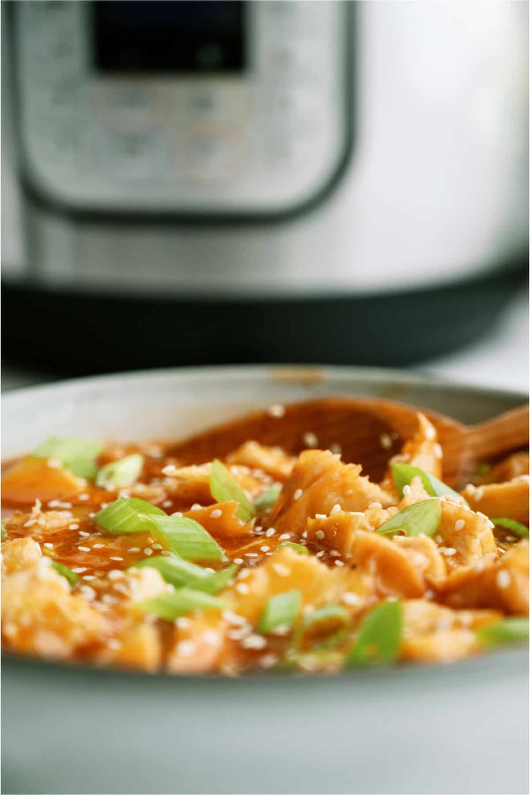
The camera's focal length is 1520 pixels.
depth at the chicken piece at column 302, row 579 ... 42.4 centimeters
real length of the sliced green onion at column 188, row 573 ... 2.7 centimeters
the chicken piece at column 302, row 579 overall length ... 4.2 centimeters
